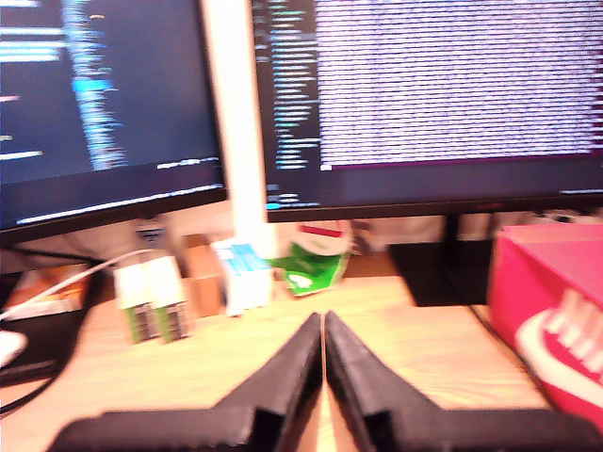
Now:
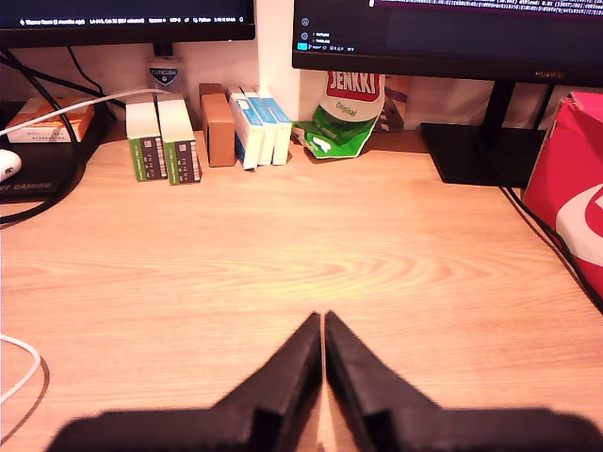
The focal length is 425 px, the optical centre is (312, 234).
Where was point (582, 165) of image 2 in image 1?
[529, 292]
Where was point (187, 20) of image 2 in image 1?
[170, 194]
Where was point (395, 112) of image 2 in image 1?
[362, 239]
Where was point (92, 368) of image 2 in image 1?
out of view
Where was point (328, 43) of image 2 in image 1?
[295, 202]
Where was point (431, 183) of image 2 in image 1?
[403, 308]
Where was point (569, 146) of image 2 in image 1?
[515, 274]
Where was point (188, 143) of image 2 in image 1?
[178, 304]
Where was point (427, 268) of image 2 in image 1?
hidden
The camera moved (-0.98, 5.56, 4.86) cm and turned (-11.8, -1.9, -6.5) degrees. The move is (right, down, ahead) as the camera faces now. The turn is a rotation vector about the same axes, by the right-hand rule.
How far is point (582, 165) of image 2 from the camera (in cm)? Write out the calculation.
In image 1: (529, 292)
Lens distortion: small
Corrected for the turn = (529, 292) rotated by (11.8, 1.9, 6.5) degrees = (541, 230)
Shift in y = 230 − 165 = 65 px
Pixels from centre = 230 − 234 = -4 px
Depth = (focal length × move down − pixels from centre × move ahead) ÷ shift = (425 × 5.56 − (-4) × 4.86) ÷ 65 = (2363 − (-19.44)) ÷ 65 = 2382.44 ÷ 65 = 36.7 cm
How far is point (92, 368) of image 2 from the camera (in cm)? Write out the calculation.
In image 1: out of view, so can't triangulate
Depth ≈ 26.0 cm
